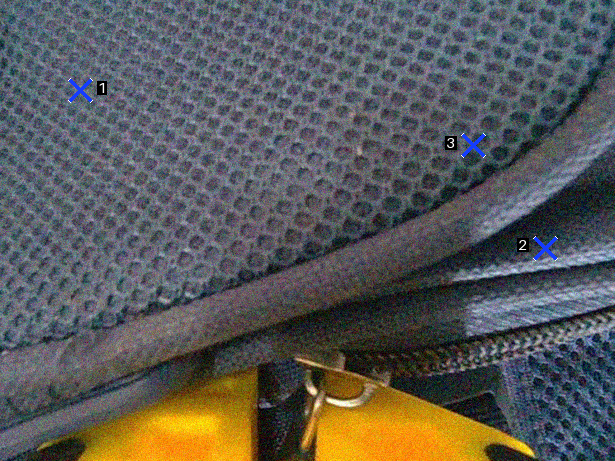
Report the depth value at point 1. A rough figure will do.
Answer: Roughly 84 millimetres
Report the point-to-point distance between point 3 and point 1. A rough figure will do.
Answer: Roughly 65 millimetres
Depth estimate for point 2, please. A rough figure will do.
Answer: Roughly 68 millimetres
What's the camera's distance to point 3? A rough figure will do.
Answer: Roughly 65 millimetres
